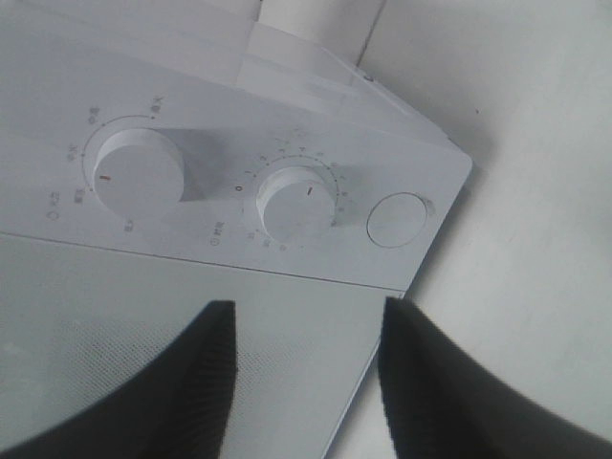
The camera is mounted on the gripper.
Tell me if the spot at [362, 218] is nearer to the camera than 54 centimeters. Yes or no? -> Yes
From the camera's viewpoint, is the spot at [594, 84] closer in than the spot at [248, 300]? Yes or no? -> Yes
What's the straight distance from the spot at [362, 218] over to the spot at [545, 266], in centimetres? -> It's about 9.1 centimeters.
